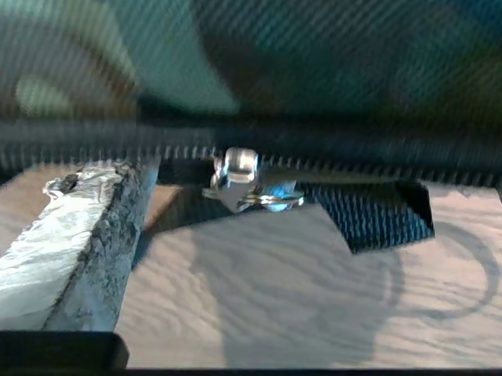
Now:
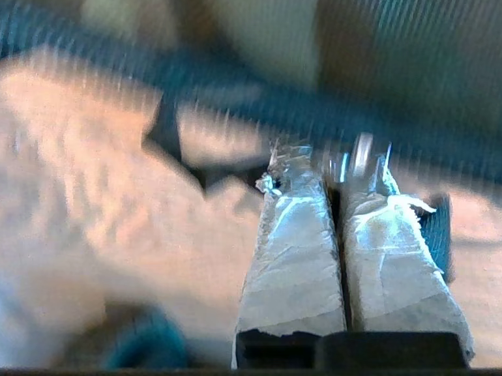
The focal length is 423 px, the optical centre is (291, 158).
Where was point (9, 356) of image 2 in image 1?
out of view
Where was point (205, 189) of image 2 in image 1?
hidden
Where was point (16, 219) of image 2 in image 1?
out of view
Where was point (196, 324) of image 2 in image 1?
out of view
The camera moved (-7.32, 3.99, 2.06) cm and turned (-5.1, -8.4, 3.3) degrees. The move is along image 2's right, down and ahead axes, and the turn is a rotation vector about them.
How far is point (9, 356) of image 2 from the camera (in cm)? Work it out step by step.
In image 1: out of view, so can't triangulate
Depth by eye ≈ 53.5 cm
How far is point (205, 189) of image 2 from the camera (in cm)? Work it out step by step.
In image 1: hidden, so can't triangulate
Depth by eye ≈ 31.3 cm
